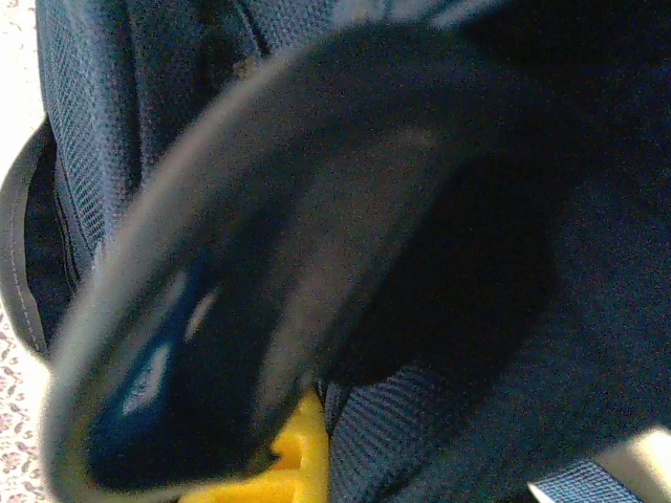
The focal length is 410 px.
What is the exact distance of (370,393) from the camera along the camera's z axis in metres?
0.076

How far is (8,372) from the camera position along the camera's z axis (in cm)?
65.4

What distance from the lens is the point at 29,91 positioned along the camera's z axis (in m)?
0.563

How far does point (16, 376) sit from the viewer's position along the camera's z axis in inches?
25.89

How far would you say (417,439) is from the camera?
2.73 inches

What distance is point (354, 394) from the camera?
78 mm

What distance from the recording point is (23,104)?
578 millimetres
